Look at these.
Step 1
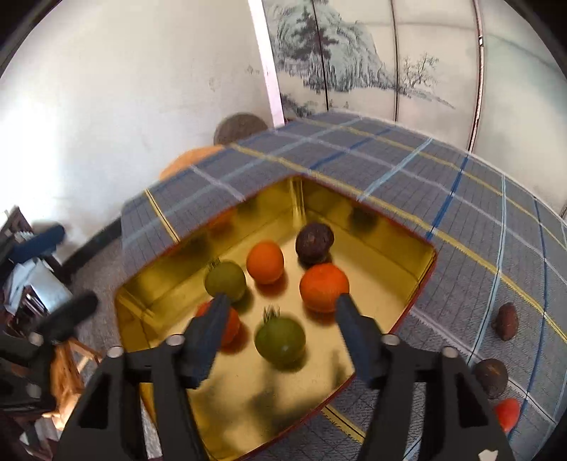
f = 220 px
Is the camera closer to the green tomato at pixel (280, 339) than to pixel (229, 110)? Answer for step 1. yes
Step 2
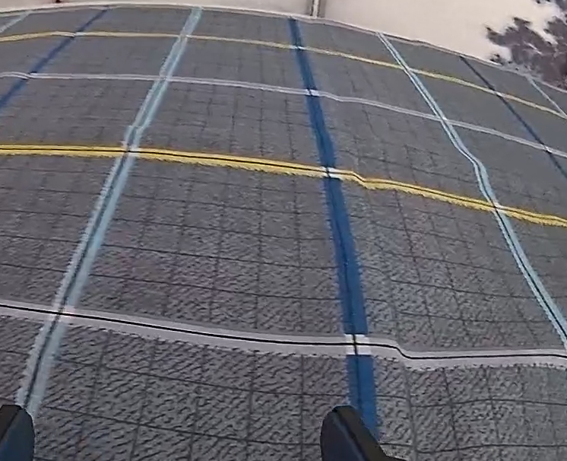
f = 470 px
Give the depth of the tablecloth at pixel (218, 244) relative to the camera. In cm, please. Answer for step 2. approximately 18.9 centimetres
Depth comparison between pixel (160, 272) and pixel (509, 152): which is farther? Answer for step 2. pixel (509, 152)
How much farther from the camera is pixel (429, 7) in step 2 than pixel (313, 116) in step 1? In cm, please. 19.6 centimetres
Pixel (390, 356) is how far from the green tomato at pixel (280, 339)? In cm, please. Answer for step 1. approximately 8.1 centimetres
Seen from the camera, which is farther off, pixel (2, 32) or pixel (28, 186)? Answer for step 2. pixel (2, 32)
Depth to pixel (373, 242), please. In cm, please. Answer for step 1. approximately 20.2 centimetres
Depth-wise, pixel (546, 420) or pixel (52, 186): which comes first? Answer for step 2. pixel (546, 420)
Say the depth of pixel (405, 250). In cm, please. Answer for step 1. approximately 17.0 centimetres
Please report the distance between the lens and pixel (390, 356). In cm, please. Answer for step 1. approximately 6.3 centimetres
